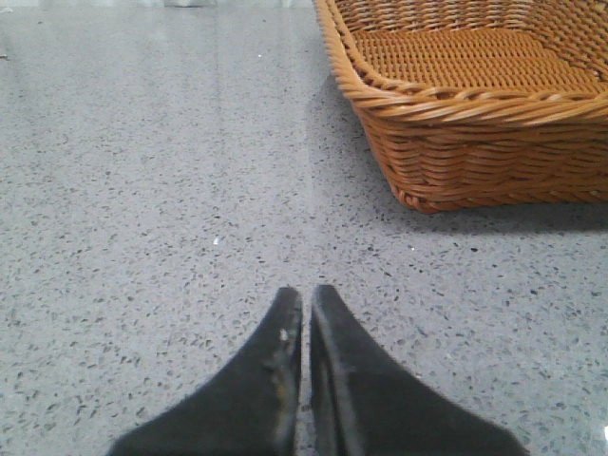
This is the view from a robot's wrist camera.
Prompt: I need to know: is pixel (90, 348) nearer the camera than pixel (391, 275) is?
Response: yes

Prompt: Pixel (391, 25) further away than pixel (123, 285)?
Response: yes

Prompt: Tell me how far into the scene pixel (65, 259) sits, measured from the camera.
Response: 7.9 inches

Prompt: Distance of pixel (435, 101) from the lens?
Response: 6.6 inches

Prompt: Estimate the camera's range to pixel (102, 301).
Response: 7.1 inches

